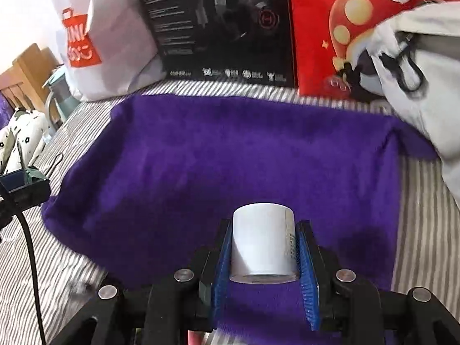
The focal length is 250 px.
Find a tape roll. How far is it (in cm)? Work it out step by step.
Location: (263, 228)
Endpoints: (232, 243), (296, 243)
Span in the image = 296 - 232 = 64 px
Actual span ~ 2.6 cm
Depth = focal length * actual span / span in the image = 250 * 2.6 / 64 = 10.2 cm
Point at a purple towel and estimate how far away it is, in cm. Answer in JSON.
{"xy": [171, 167], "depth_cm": 25.8}
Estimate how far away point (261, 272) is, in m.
0.09
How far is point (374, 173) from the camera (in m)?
0.21
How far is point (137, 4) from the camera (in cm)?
26.8
